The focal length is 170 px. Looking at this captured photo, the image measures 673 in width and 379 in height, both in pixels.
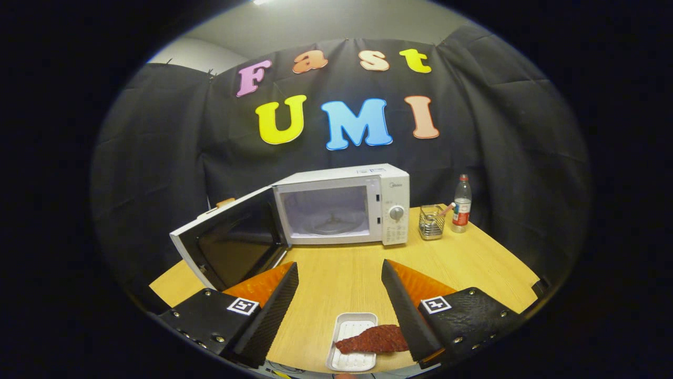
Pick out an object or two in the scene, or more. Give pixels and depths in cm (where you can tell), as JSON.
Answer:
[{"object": "wooden table", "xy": [342, 279], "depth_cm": 36.5}, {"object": "small white tray", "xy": [355, 328]}, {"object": "wire-mesh holder", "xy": [431, 222]}, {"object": "white microwave", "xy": [342, 205]}, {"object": "plastic bottle", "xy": [461, 204], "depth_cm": 44.3}]

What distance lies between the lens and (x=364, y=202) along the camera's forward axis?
49.9 centimetres

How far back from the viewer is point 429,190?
2.726ft

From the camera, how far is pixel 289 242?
527 mm

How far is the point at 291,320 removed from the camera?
242 millimetres

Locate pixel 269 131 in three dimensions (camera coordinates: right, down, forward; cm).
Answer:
(-39.9, -41.2, 84.1)

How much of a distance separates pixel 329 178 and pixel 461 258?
1.412ft

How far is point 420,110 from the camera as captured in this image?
0.75 meters

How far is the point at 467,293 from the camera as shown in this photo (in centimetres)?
6.2

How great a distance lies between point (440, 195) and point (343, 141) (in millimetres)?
614

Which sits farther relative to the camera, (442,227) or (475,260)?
(442,227)

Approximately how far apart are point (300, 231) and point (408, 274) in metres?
0.50

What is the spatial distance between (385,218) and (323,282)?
0.25 metres

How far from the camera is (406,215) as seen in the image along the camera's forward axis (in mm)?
440

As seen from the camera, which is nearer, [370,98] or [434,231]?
[434,231]

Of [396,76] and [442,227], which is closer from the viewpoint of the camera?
[442,227]

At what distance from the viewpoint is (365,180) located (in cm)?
43.4

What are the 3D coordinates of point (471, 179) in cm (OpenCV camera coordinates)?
(68.7, -10.3, 71.5)
